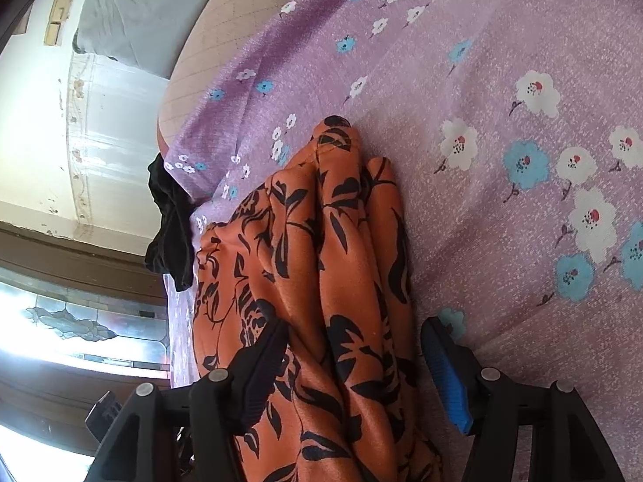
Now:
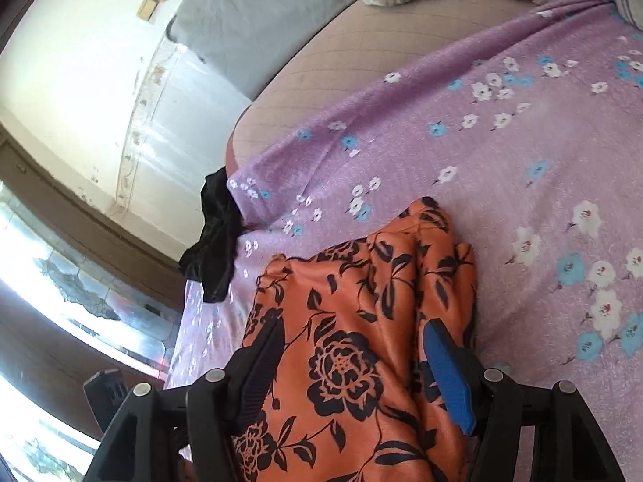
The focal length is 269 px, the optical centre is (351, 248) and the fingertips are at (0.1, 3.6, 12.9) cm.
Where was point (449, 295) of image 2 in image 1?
[346, 232]
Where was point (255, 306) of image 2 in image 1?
[199, 285]
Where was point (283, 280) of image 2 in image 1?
[216, 251]
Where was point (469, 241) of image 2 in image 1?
[385, 154]
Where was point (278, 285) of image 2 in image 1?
[212, 258]
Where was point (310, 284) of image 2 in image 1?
[235, 249]
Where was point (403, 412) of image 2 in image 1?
[321, 393]
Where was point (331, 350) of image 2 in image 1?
[250, 321]
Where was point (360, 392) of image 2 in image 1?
[284, 368]
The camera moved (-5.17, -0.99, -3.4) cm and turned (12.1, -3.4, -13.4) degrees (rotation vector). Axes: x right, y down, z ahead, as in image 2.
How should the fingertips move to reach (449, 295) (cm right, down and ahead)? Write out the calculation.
Match in image 1: (346, 232)
Lens distortion: small
Corrected for the turn = (346, 232) rotated by (-12.1, 3.4, 13.4) degrees = (359, 290)
Parallax in x = 359 - 449 = -90 px
Pixels from centre = 359 - 351 = 8 px
Depth = (focal length * move right - pixels from centre * move ahead) / parallax = (269 * (-5.17) - 8 * (-3.4)) / (-90) = (-1390.73 - (-27.2)) / (-90) = -1363.53 / (-90) = 15.2 cm
Right of the camera ~ 5.8 cm
Down from the camera ~ 2.8 cm
Offset = (right, down, depth) - fingertips = (5.8, 2.8, 15.2) - (0.1, 3.6, 12.9) = (5.7, -0.8, 2.3) cm
Would the fingertips close on that exact spot? no
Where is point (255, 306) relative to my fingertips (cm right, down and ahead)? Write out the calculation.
Match in image 1: (199, 285)
Lens distortion: too large to triangulate
Estimated depth ~ 29.0 cm
Right of the camera ~ -11.0 cm
Down from the camera ~ 6.6 cm
Offset = (right, down, depth) - fingertips = (-11.0, 6.6, 29.0) - (0.1, 3.6, 12.9) = (-11.1, 3.0, 16.1) cm
Would the fingertips close on that exact spot? no
